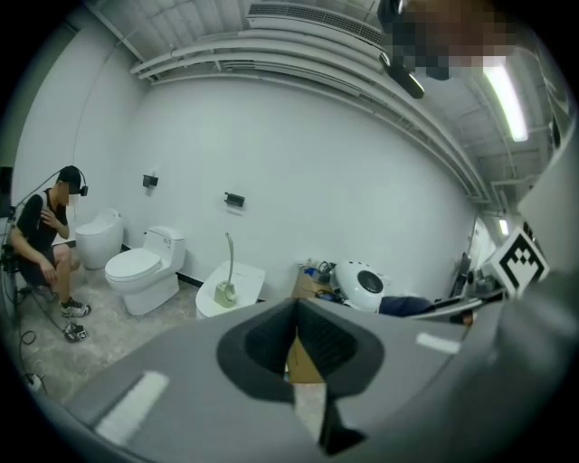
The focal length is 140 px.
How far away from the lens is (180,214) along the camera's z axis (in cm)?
122.3

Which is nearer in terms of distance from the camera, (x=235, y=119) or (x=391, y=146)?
(x=235, y=119)

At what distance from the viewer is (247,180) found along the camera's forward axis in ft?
4.06

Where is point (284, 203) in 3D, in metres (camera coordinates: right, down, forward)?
(-0.082, -0.261, 1.293)

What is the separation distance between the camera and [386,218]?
4.582 ft

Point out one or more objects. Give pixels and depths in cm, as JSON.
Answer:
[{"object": "brush", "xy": [231, 250], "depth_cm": 70.5}]

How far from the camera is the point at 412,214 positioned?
142.4cm

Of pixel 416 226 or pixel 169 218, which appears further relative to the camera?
pixel 416 226

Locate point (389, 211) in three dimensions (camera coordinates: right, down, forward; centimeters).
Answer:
(112.4, -23.1, 138.9)

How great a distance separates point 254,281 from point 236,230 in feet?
1.82

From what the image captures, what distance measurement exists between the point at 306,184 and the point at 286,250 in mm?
684

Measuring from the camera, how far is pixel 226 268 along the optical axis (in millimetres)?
1076

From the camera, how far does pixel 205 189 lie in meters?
1.22

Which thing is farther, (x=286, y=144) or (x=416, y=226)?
(x=416, y=226)

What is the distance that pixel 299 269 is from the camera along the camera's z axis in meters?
1.34

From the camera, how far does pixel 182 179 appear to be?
1.18 meters

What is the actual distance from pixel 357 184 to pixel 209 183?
1534 mm

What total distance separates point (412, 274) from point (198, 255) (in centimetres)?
276.6
